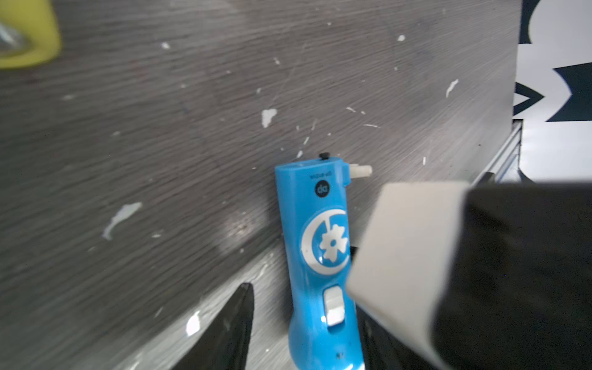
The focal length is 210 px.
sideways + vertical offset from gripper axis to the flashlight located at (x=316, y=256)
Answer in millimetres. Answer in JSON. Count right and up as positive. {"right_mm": 7, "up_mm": 15}
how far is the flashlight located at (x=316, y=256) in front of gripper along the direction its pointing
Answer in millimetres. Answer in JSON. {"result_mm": 7}
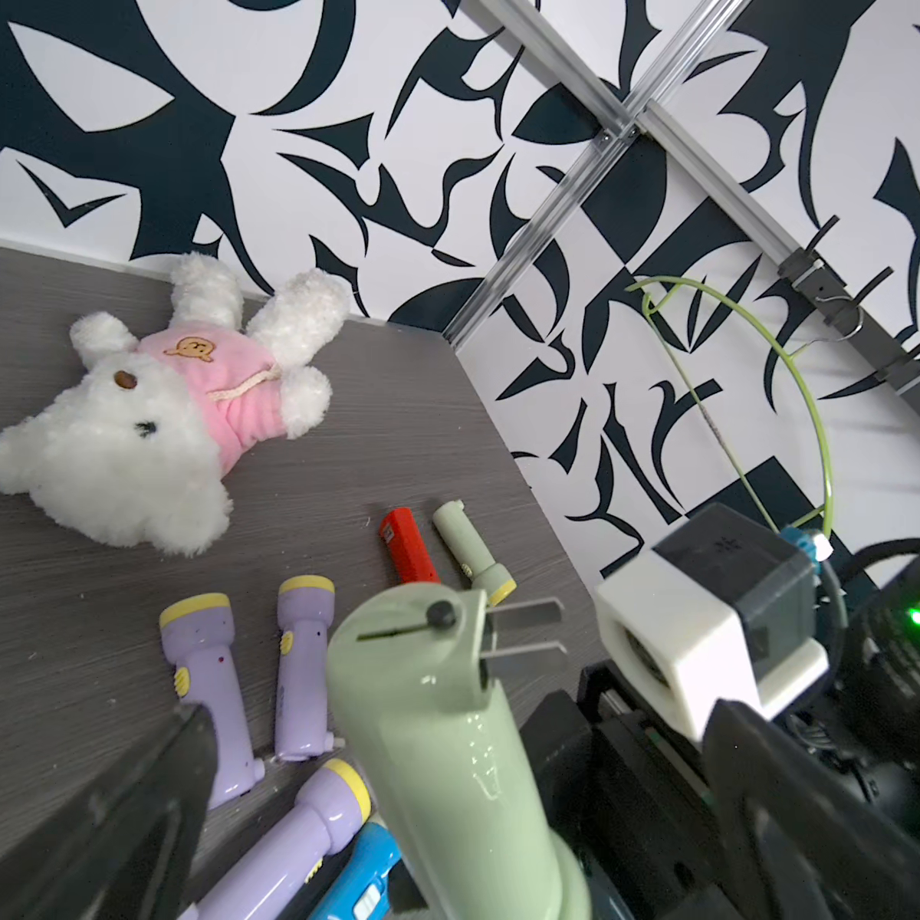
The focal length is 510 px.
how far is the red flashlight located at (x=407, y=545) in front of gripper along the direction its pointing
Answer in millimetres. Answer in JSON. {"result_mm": 366}
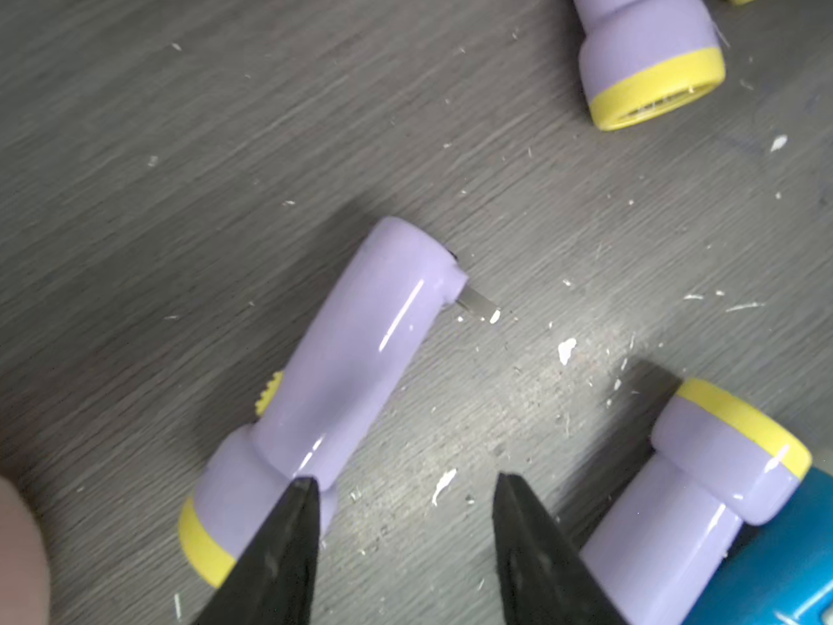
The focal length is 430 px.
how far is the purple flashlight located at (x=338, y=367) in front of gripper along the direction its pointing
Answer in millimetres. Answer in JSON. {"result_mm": 44}
